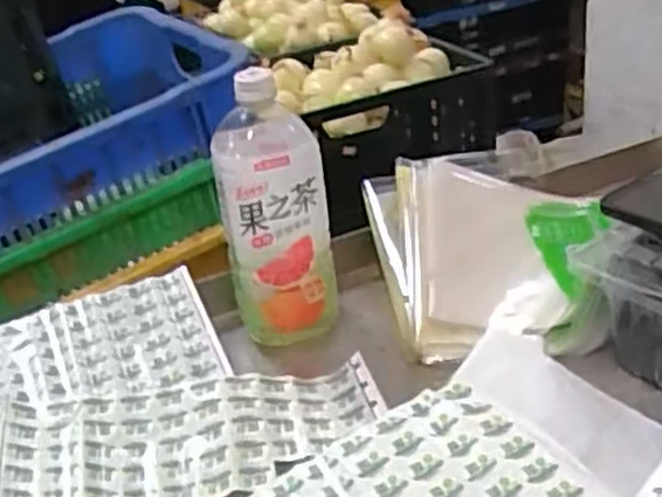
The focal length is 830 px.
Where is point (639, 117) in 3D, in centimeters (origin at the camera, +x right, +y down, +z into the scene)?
(59.3, -25.5, 164.0)

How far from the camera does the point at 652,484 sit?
527 mm

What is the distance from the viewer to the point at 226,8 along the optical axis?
6.696 ft

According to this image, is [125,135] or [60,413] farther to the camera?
[125,135]

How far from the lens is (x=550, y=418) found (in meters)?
0.56

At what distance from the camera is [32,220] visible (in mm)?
794

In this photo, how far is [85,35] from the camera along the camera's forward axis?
1136mm

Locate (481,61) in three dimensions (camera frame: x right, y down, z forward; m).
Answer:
(0.282, -0.354, 1.575)

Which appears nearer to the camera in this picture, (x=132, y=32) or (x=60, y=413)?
(x=60, y=413)

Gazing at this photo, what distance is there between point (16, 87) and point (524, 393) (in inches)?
30.00

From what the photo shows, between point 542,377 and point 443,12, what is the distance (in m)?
2.33

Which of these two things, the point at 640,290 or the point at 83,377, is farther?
the point at 83,377

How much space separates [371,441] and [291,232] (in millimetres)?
173

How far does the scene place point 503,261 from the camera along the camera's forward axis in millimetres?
710

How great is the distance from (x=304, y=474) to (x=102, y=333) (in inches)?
8.69

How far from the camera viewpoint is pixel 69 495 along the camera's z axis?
53.2cm

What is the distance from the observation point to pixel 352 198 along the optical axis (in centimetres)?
153.8

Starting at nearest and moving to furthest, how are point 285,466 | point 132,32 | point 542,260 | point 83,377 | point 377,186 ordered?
1. point 285,466
2. point 83,377
3. point 542,260
4. point 377,186
5. point 132,32

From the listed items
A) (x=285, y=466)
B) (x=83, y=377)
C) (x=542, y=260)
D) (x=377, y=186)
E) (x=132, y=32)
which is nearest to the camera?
(x=285, y=466)

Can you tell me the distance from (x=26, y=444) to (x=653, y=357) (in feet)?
1.46

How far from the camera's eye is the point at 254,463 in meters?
0.56

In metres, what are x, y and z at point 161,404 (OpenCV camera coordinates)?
(-0.125, 0.114, 0.611)

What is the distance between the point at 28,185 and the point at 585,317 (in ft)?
1.68
